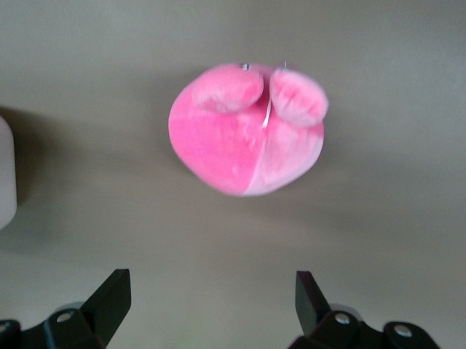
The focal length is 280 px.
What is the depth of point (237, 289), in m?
0.507
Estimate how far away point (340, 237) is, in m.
0.465
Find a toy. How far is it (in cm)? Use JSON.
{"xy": [246, 125], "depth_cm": 26.2}
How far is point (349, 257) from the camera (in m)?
0.478
